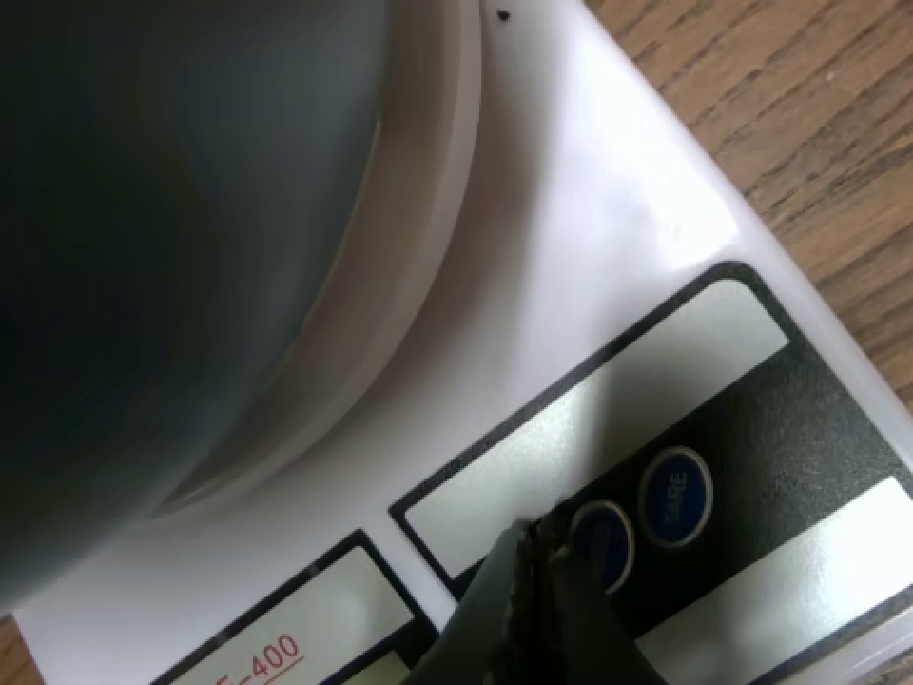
Operator: teleop here, will the round blue TARE button near (678, 484) fit between the pads at 24 millimeters open?
Options: Yes | No
Robot: Yes
Operator: camera to the round blue TARE button near (678, 484) distance pls
Options: 21 millimeters | 44 millimeters | 10 millimeters | 93 millimeters
Robot: 93 millimeters
Operator: What's the length of the vector from the scale near (626, 341) to the round blue TARE button near (678, 484)?
Options: 23 millimeters | 44 millimeters
Robot: 23 millimeters
Operator: Check the length of the round blue TARE button near (678, 484).
Robot: 15 millimeters
Operator: Depth reading at the scale?
Options: 44 millimeters | 93 millimeters
Robot: 93 millimeters
